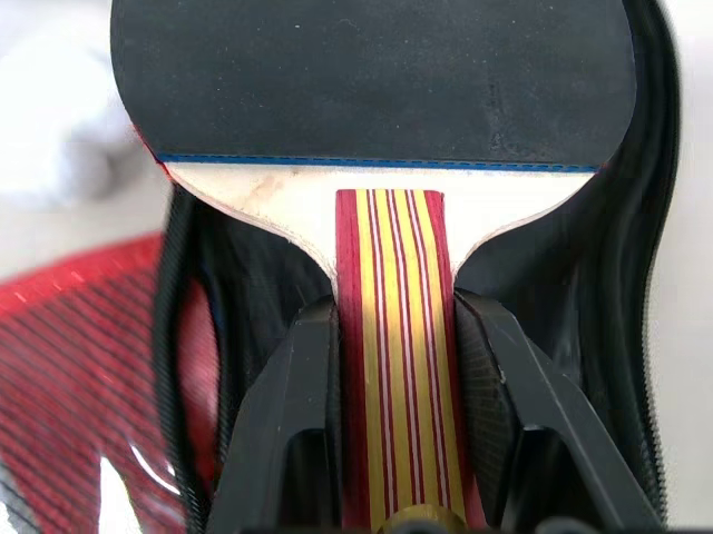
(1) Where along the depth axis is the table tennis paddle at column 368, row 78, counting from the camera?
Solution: 0.113 meters
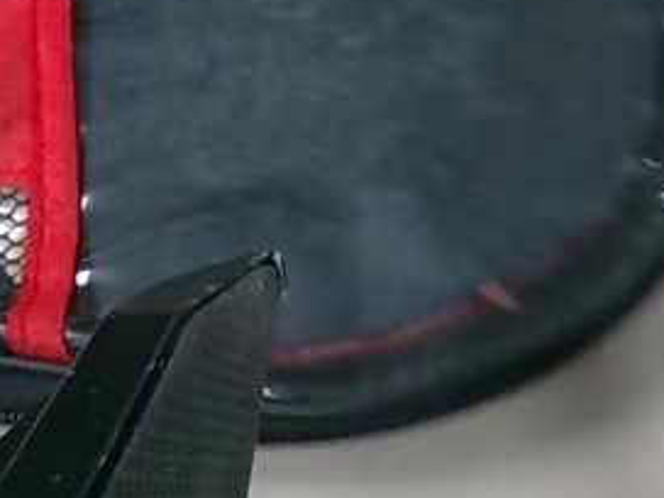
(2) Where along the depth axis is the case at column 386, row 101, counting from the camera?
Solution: 0.221 meters
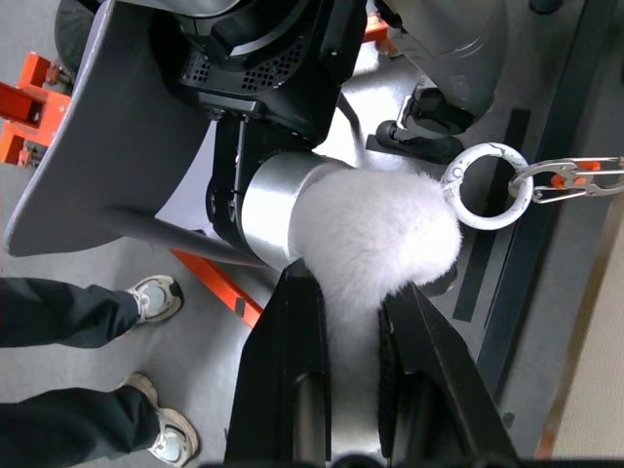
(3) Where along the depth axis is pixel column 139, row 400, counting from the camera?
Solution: 0.962 meters
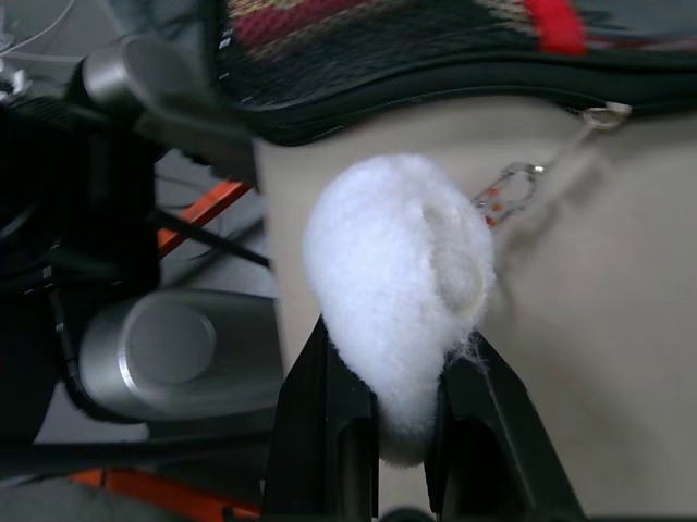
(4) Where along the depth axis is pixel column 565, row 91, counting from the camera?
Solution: 0.139 meters
